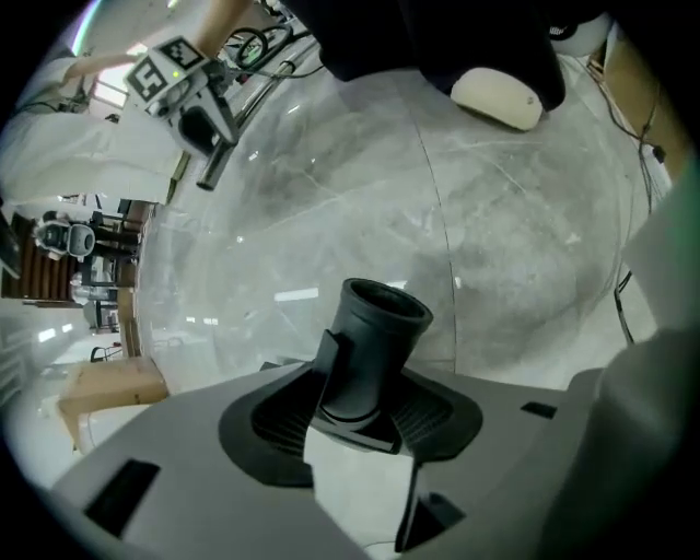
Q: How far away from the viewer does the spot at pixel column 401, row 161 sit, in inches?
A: 6.6 in, roughly.
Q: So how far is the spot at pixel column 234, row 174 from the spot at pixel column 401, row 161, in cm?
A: About 38.9 cm, straight-line.
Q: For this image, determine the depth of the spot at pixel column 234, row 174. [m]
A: 0.310 m, roughly.
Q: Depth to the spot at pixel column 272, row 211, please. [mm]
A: Roughly 232 mm.
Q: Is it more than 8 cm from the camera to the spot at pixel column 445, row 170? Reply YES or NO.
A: YES
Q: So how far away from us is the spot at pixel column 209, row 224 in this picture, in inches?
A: It's roughly 12.8 in from the lens.
